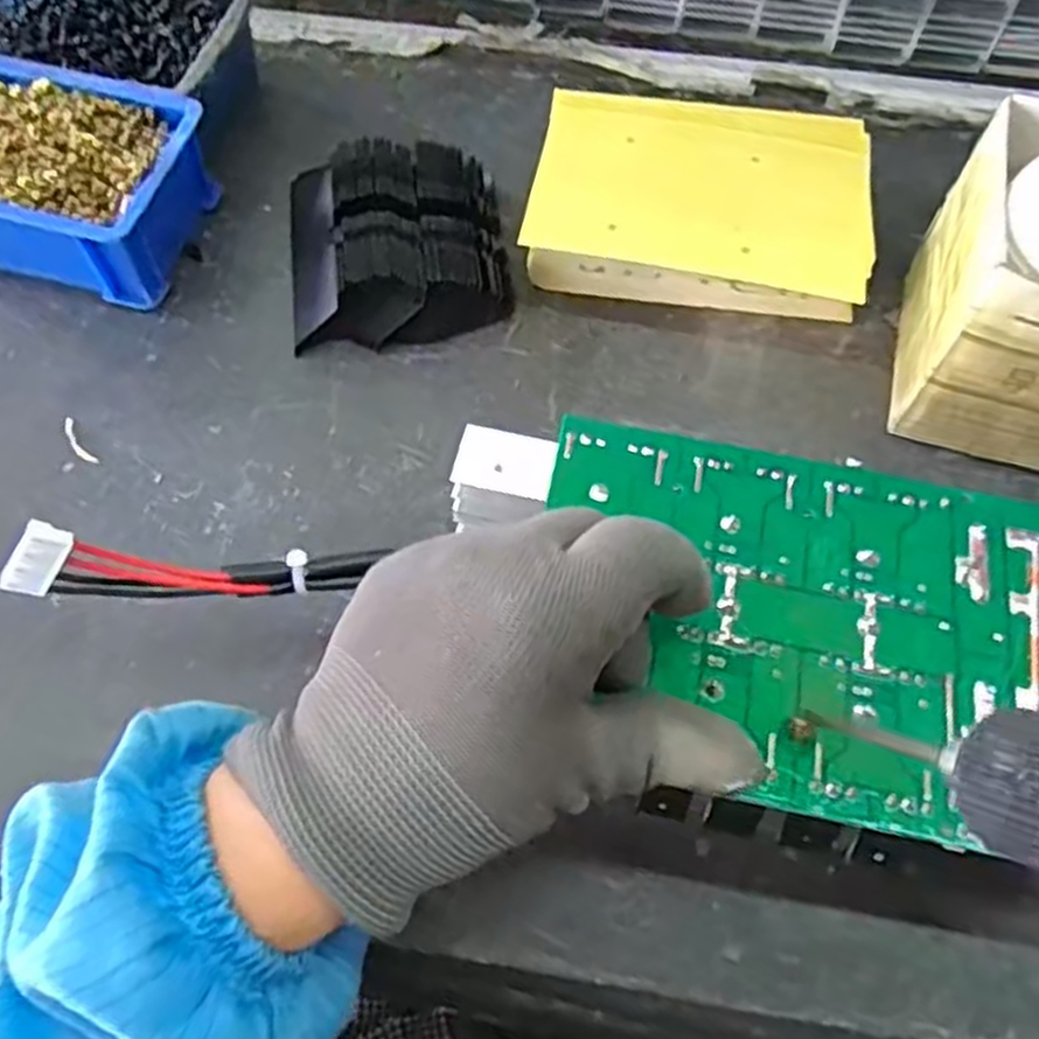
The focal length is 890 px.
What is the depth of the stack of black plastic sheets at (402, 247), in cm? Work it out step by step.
Edges: (290, 251), (506, 251)
Real size ≈ 11.3 cm
Size in the image = 506 - 290 = 216 px
Depth = focal length · real size / size in the image = 890 · 11.3 / 216 = 46.6 cm
